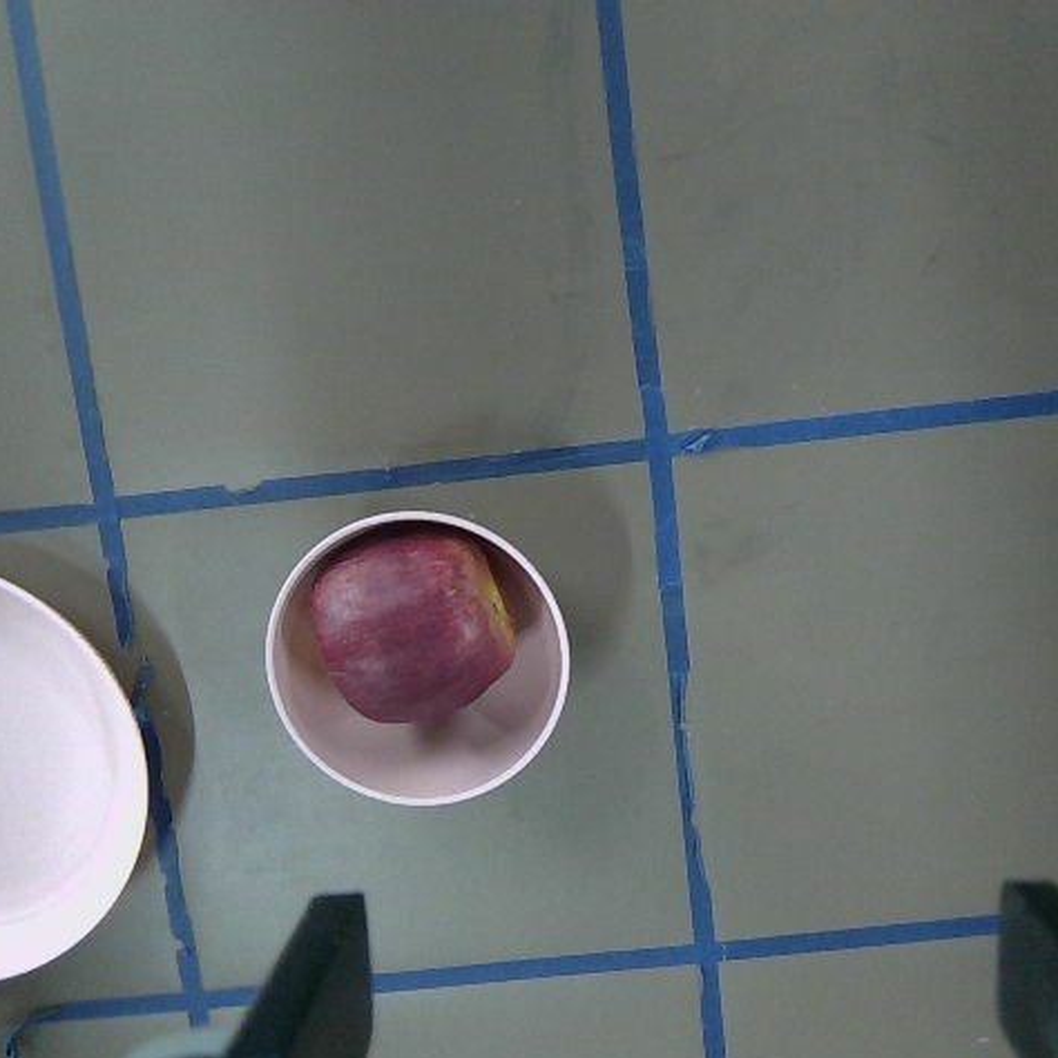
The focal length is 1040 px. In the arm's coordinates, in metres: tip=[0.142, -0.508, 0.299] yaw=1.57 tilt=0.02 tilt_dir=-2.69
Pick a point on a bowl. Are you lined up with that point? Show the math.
Bowl: at (449, 760)
Going straight down, the gripper lands at: (638, 610)
Error right in the image ~ -0.081 m
Error up in the image ~ -0.058 m
Image right, in the arm's axes = (cos(yaw), sin(yaw)) = (cos(1.57), sin(1.57)) = (0.001, 1.000)
Image up, in the arm's axes = (-sin(yaw), cos(yaw)) = (-1.000, 0.001)
Move = error right * image right + error up * image up = -0.081 * (0.001, 1.000) + (-0.058) * (-1.000, 0.001) = (0.058, -0.081) m
New position = tip + move = (0.142, -0.508) + (0.058, -0.081) = (0.200, -0.589) m
Length of the move = sqrt(0.058**2 + (-0.081)**2) = 0.100 m
Lined up (within 0.02 m)? 0.100 >= 0.02, so no
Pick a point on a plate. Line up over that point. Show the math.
Plate: at (12, 753)
Going straight down, the gripper lands at: (638, 610)
Error right in the image ~ -0.282 m
Error up in the image ~ -0.058 m
Image right, in the arm's axes = (cos(yaw), sin(yaw)) = (cos(1.57), sin(1.57)) = (0.001, 1.000)
Image up, in the arm's axes = (-sin(yaw), cos(yaw)) = (-1.000, 0.001)
Move = error right * image right + error up * image up = -0.282 * (0.001, 1.000) + (-0.058) * (-1.000, 0.001) = (0.058, -0.282) m
New position = tip + move = (0.142, -0.508) + (0.058, -0.282) = (0.200, -0.790) m
Length of the move = sqrt(0.058**2 + (-0.282)**2) = 0.288 m
Already lined up (within 0.02 m)? 0.288 >= 0.02, so no
